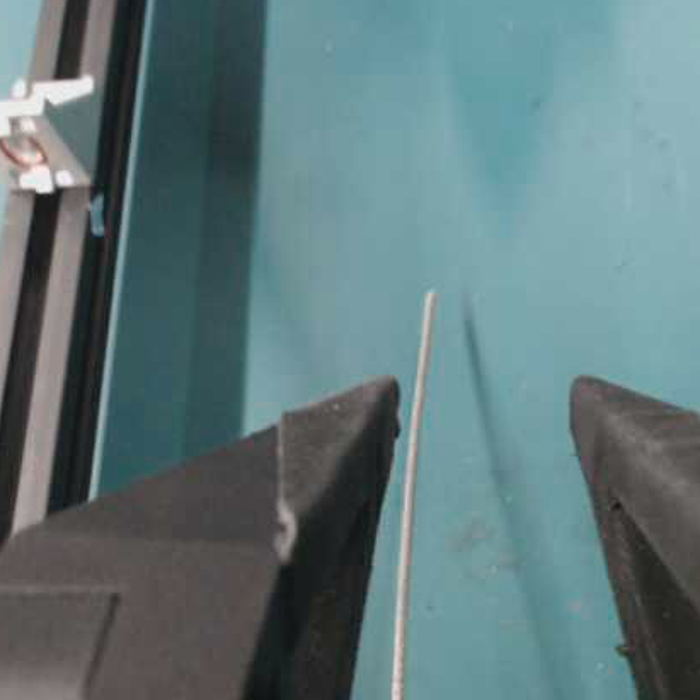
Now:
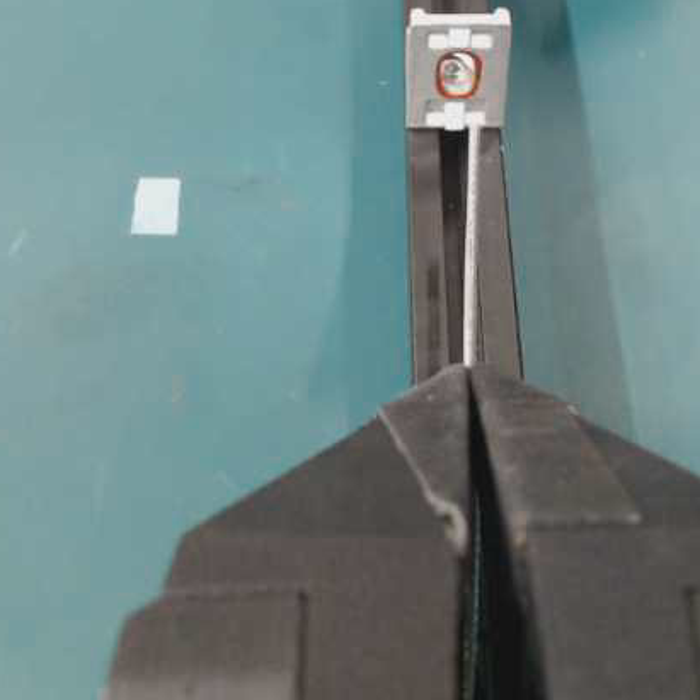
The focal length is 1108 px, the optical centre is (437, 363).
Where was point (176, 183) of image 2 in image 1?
out of view
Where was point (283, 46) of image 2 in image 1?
out of view
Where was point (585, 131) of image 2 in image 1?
[256, 137]
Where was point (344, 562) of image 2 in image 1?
on the gripper
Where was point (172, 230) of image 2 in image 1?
out of view
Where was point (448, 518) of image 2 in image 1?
on the gripper
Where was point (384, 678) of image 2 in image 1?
on the gripper
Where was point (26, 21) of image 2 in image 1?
out of view
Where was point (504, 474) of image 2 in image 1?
on the gripper
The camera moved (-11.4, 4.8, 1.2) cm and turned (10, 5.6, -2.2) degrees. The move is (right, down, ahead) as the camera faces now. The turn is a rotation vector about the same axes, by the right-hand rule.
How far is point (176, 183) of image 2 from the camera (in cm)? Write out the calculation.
In image 1: out of view, so can't triangulate
Depth ≈ 26.9 cm
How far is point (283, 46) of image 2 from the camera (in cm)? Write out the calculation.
In image 1: out of view, so can't triangulate
Depth ≈ 29.7 cm
